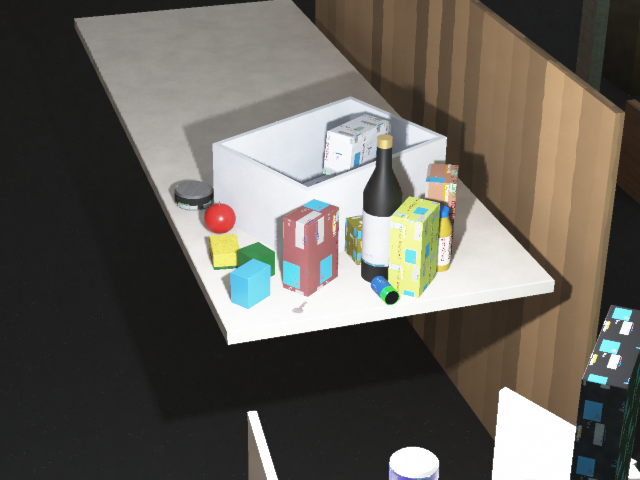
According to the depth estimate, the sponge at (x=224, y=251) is 2.75 m from the camera.
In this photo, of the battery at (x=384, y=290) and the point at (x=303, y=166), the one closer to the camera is the battery at (x=384, y=290).
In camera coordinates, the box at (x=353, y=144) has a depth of 2.87 m.
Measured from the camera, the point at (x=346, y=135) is 2.87 m away.
